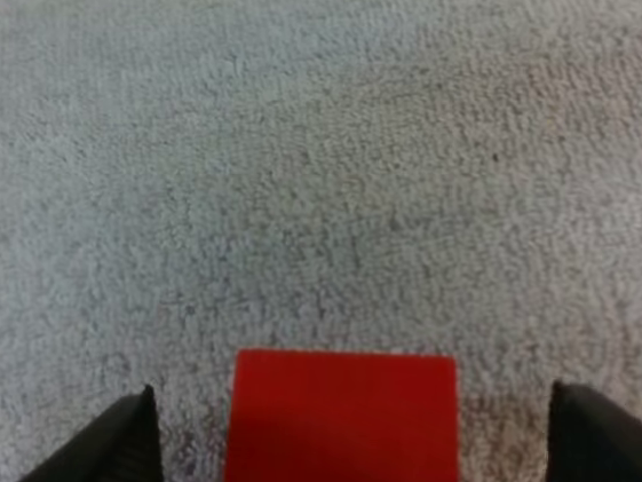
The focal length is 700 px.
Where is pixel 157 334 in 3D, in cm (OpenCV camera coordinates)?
(-4.0, 2.3, 16.9)

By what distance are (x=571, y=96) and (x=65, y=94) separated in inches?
5.35

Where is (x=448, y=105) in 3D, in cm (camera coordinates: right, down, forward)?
(3.3, -3.5, 18.1)

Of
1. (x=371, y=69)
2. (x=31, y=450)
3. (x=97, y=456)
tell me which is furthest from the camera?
(x=371, y=69)

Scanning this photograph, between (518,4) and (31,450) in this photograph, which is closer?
(31,450)

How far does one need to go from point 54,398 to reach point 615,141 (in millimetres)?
149

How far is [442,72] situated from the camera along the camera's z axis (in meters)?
0.18

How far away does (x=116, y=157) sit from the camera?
0.19m

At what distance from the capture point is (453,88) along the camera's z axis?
0.598 feet

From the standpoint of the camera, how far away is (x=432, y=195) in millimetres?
173

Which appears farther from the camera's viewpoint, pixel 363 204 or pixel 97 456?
pixel 363 204

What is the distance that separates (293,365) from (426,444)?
27 millimetres

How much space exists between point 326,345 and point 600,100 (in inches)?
3.61

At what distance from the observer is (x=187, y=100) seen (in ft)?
0.63

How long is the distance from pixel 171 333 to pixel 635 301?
0.353ft

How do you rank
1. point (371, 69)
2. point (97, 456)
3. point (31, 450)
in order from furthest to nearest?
point (371, 69)
point (31, 450)
point (97, 456)

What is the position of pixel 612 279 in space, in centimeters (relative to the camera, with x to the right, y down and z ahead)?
(6.6, 0.9, 16.1)

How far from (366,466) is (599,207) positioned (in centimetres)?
8.8

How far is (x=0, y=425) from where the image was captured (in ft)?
0.55

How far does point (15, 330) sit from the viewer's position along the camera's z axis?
17.4 centimetres

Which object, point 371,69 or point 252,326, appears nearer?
point 252,326

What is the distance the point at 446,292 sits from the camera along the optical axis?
0.538 feet

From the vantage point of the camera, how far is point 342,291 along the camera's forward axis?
16.7cm
